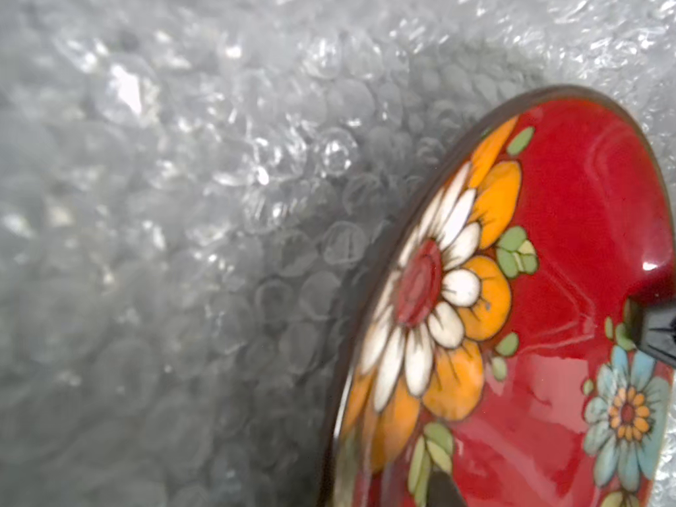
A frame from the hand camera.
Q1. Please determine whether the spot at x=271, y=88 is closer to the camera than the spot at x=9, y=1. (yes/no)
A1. no

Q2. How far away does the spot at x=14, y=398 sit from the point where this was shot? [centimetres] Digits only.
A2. 6.4

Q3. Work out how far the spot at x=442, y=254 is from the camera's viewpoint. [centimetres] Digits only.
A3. 10.3

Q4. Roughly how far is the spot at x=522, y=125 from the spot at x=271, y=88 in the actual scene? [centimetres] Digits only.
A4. 6.0

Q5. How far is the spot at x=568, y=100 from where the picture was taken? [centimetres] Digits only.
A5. 11.0

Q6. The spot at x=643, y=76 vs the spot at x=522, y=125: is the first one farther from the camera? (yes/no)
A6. yes

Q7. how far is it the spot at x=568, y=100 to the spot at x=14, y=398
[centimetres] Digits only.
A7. 12.6

